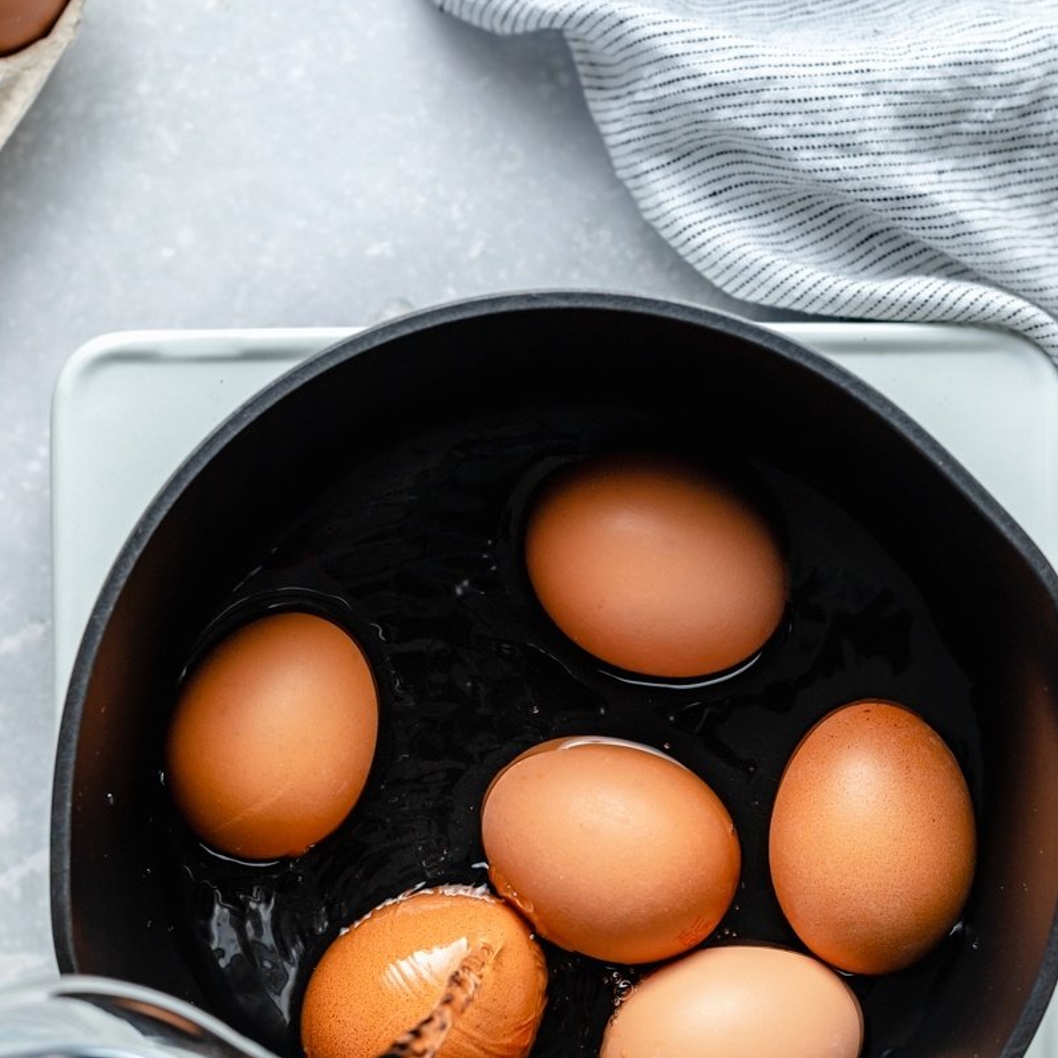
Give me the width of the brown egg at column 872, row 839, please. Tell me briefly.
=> Close to 4.7cm.
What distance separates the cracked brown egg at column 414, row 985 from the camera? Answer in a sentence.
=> The depth is 65.4cm.
